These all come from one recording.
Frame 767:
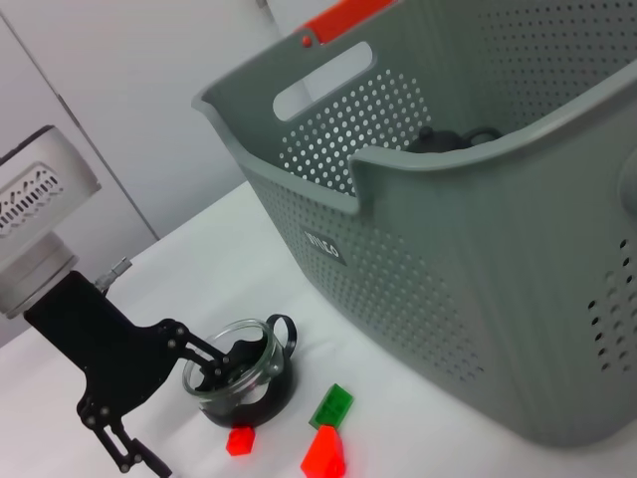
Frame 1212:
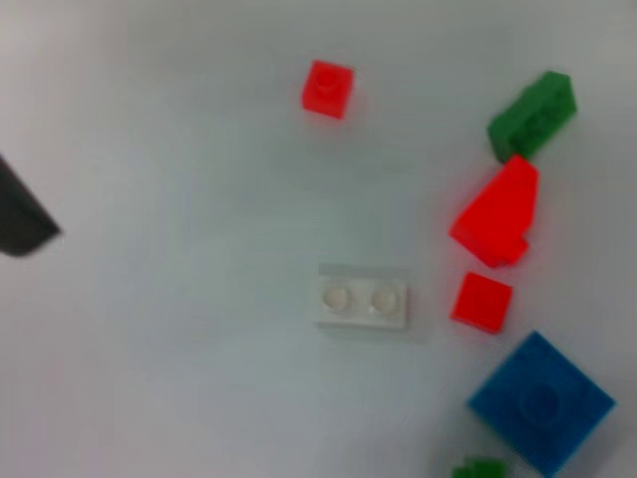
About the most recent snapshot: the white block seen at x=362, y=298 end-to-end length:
1.2 in
